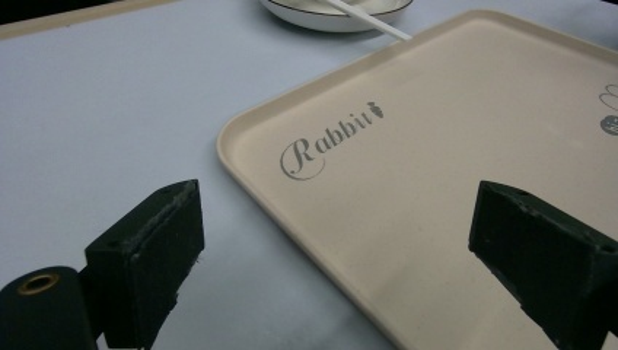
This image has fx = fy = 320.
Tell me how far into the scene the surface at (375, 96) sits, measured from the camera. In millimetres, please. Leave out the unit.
268

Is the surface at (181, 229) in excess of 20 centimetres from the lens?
no

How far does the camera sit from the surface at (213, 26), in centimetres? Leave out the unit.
34.2

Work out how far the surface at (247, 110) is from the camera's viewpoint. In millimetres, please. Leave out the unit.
229

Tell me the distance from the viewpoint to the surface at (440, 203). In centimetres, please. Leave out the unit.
19.7

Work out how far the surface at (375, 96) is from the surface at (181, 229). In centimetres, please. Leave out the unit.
22.3

